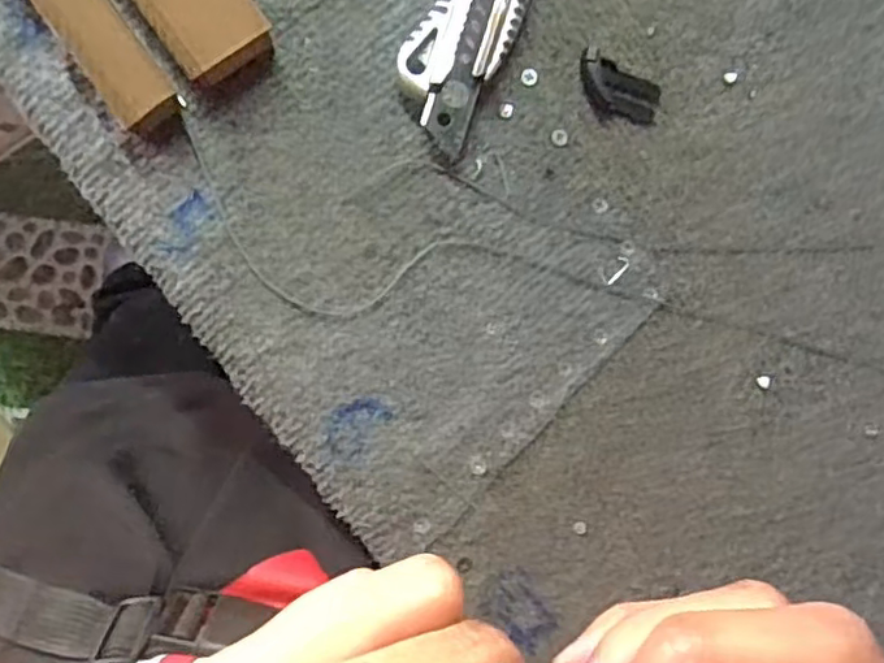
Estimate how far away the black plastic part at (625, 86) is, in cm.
32.1
